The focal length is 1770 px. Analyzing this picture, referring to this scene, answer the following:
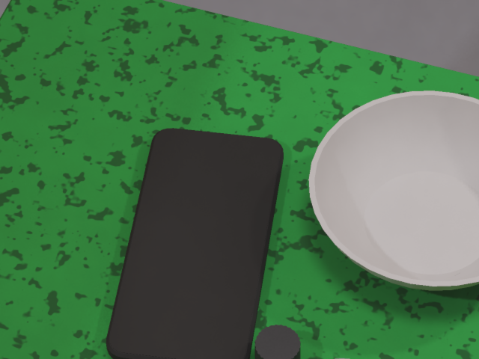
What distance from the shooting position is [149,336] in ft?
2.989

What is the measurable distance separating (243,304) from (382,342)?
0.246 feet

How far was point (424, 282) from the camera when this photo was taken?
0.894 m

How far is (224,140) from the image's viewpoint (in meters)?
0.991

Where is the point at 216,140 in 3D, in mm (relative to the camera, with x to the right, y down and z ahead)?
(-13, -22, 991)

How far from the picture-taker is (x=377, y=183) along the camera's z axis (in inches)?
38.34

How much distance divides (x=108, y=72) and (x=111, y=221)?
0.109 meters

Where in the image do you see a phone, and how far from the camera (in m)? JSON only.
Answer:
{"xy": [197, 247], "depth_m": 0.945}

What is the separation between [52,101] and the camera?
3.352 ft

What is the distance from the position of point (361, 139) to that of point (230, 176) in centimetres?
7.5

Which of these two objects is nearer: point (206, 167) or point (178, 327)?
point (178, 327)

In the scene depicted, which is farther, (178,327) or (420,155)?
(420,155)

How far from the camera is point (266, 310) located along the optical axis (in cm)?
93.0

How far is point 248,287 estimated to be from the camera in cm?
92.9

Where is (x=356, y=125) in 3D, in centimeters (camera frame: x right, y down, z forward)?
(6.4, -3.0, 96.6)

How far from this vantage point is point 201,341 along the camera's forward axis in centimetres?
90.9

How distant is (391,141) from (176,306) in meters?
0.156
